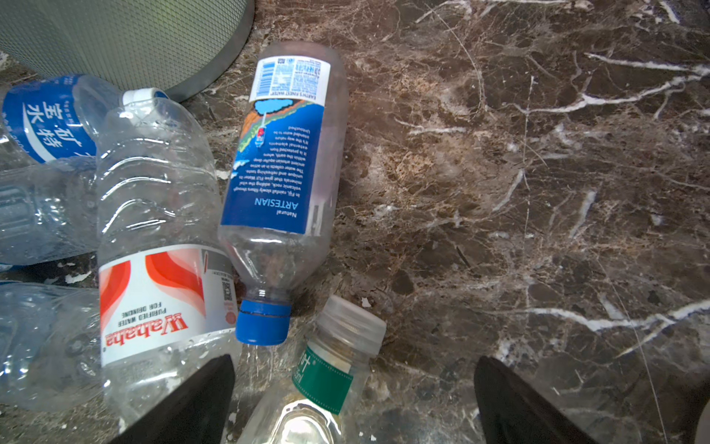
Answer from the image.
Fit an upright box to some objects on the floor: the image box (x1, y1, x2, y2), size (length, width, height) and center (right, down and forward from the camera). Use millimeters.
- clear plastic bottle: [219, 42, 348, 345], [170, 58, 68], [-40, -15, 169] mm

